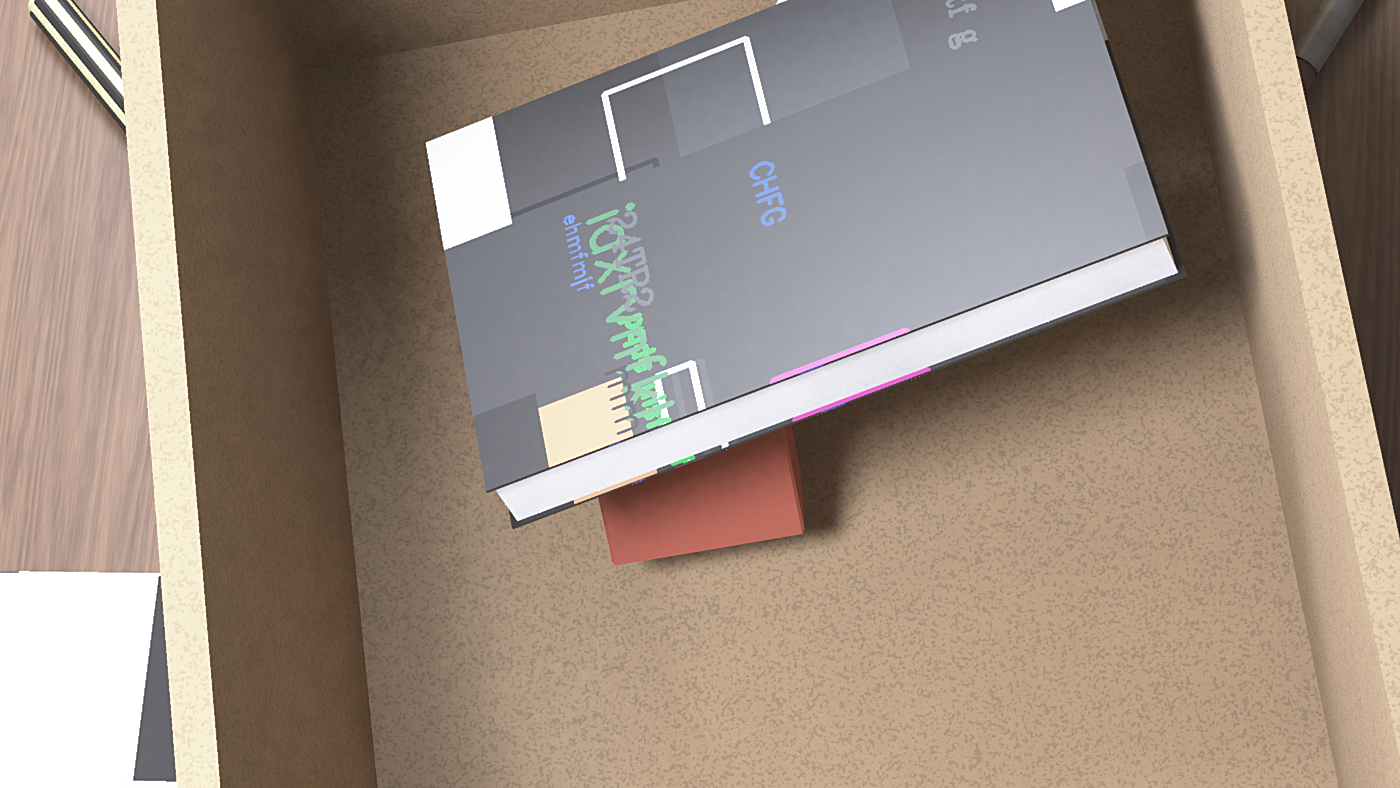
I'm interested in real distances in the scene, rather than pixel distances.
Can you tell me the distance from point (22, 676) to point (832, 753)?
249mm

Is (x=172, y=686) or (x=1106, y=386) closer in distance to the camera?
(x=172, y=686)

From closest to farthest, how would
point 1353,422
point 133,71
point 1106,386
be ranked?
point 1353,422
point 133,71
point 1106,386

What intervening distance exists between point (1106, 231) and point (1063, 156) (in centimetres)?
3.1

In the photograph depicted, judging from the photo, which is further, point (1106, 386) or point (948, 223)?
point (1106, 386)

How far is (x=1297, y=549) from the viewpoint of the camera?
1.167m

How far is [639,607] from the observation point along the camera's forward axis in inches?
47.91

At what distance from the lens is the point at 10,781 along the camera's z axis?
1215 mm

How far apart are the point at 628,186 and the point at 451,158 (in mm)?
63

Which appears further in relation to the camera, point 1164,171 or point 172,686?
point 1164,171

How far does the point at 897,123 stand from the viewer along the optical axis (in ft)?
3.729

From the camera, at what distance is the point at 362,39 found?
1294 millimetres

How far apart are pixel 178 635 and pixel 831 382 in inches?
8.13

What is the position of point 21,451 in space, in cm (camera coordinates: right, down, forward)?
(-21.3, 1.8, 126.9)

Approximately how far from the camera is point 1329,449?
0.992 m

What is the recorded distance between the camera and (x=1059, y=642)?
1.195 m

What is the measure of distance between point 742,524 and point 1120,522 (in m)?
0.114

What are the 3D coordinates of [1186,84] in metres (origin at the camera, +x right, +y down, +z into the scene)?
(0.152, -0.097, 1.262)

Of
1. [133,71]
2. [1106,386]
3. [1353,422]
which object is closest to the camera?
[1353,422]

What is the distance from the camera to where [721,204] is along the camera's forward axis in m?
1.143

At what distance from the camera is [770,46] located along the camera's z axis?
1172 mm

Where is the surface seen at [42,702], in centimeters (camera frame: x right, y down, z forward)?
(-19.9, 9.3, 122.4)

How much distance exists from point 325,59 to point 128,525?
16.6cm
